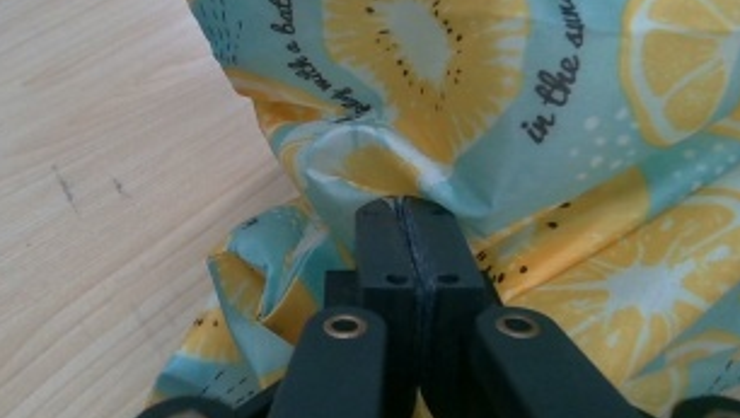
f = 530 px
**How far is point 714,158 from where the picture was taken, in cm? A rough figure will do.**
12 centimeters

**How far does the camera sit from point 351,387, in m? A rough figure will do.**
0.06 meters

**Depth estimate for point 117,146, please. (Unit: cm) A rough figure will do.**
25 centimeters

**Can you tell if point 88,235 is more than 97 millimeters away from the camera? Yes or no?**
Yes

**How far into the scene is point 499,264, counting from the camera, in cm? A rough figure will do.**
10 centimeters

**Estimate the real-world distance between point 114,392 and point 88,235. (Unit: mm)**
76 millimeters

